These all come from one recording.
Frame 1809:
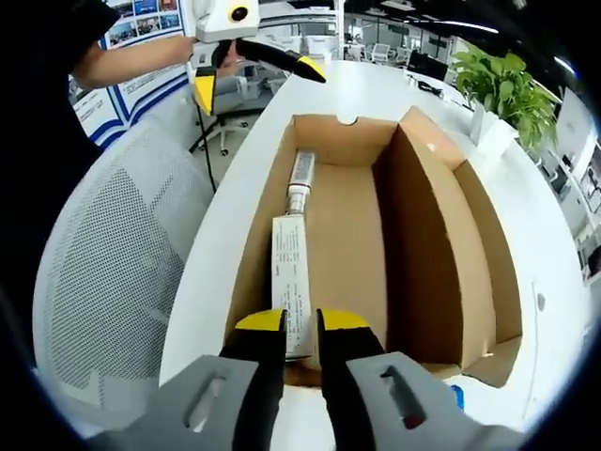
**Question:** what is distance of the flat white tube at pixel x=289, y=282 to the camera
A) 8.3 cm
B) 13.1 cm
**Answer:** B

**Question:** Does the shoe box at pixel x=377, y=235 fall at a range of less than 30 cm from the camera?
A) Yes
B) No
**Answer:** A

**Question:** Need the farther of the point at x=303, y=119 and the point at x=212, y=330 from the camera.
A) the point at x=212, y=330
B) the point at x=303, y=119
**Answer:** B

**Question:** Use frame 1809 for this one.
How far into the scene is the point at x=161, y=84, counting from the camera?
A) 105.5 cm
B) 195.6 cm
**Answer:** A

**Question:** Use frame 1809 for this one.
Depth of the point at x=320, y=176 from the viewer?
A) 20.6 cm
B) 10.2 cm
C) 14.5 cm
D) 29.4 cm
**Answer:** D

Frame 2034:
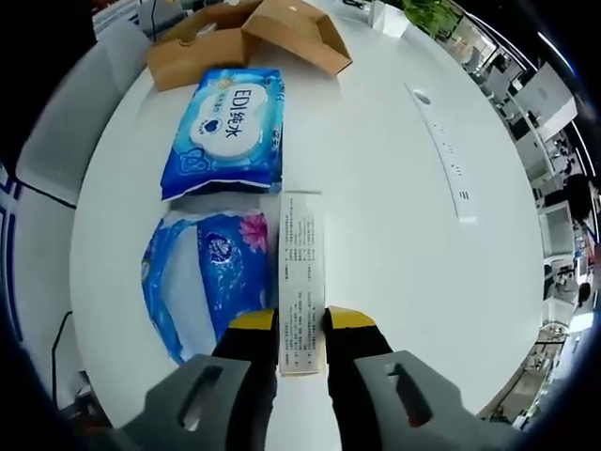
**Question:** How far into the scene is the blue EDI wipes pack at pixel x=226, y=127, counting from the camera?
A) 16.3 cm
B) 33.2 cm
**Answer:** A

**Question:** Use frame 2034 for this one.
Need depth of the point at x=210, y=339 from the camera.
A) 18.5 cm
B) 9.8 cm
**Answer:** B

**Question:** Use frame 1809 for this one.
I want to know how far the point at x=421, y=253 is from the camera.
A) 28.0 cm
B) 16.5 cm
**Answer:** B

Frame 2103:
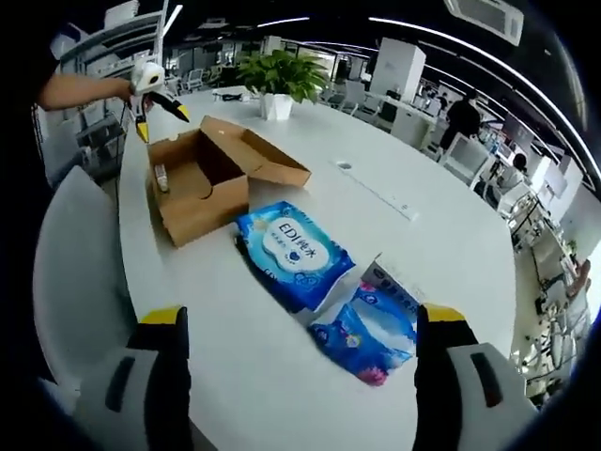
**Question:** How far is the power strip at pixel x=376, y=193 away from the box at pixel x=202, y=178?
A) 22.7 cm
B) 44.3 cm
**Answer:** B

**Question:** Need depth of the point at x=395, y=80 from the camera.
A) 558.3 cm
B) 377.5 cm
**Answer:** B

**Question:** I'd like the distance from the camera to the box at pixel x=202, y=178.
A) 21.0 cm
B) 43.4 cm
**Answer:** B

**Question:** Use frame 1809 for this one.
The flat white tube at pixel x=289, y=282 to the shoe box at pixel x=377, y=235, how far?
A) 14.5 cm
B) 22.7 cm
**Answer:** A

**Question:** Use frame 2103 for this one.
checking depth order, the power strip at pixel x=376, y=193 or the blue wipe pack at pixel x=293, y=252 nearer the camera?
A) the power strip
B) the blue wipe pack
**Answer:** B

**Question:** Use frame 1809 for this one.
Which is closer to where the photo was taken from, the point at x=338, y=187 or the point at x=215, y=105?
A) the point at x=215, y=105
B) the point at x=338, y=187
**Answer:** B

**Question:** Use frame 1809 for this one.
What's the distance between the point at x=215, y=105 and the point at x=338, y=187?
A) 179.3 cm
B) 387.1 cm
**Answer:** A

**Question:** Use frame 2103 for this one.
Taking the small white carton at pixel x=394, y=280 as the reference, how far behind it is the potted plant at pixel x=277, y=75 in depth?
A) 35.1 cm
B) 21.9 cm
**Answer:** A

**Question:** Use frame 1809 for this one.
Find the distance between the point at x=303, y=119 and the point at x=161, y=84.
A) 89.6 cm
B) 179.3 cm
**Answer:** B

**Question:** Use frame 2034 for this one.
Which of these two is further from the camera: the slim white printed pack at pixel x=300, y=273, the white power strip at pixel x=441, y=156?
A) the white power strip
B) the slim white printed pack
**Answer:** A

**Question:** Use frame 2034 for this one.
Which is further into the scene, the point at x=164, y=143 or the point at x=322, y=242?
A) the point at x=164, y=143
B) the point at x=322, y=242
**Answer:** A

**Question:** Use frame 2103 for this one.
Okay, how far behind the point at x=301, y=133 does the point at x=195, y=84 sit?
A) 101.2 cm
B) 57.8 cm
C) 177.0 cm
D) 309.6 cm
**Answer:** D

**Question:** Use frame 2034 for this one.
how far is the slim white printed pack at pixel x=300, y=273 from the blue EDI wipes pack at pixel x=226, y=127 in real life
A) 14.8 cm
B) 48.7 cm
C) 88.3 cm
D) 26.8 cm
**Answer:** A

